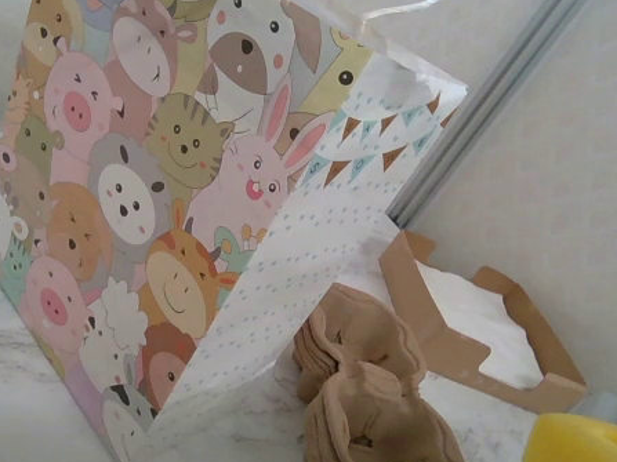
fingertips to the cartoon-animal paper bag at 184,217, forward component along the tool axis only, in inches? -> Still 6.8 in.
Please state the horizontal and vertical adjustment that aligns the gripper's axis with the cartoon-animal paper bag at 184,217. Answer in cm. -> It's 3.7 cm left and 3.5 cm down.
